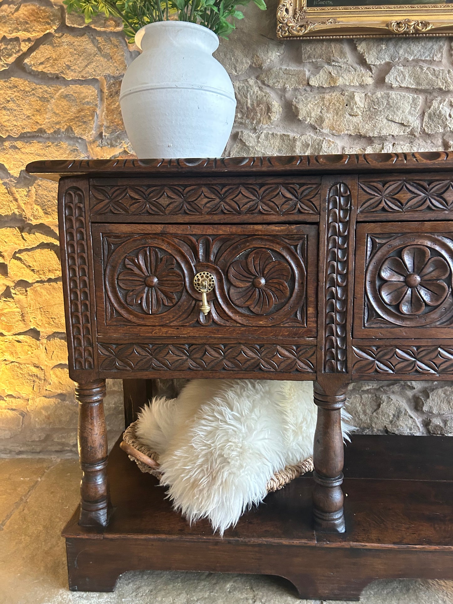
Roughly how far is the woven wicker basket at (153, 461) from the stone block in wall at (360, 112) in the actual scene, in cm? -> Around 98.8 cm
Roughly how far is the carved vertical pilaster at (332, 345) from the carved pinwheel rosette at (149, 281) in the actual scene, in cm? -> Around 34.4 cm
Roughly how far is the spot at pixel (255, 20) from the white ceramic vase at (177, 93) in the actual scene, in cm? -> Around 48.8 cm
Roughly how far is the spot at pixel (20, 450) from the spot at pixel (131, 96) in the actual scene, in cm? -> Around 106.8 cm
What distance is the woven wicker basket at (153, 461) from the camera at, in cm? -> Around 111.6 cm
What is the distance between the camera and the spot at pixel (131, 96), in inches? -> Around 38.0 in
